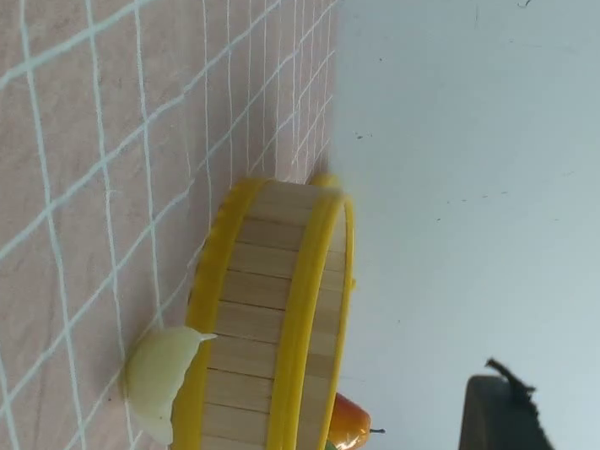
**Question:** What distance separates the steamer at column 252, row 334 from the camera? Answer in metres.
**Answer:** Looks like 0.410 m.

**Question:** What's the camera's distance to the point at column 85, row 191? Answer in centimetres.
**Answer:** That's 30.5 cm.

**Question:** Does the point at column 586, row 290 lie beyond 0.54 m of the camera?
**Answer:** Yes.

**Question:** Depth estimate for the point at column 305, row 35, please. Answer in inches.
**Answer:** It's roughly 24.7 in from the lens.

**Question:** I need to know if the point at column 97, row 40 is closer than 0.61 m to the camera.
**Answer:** Yes.

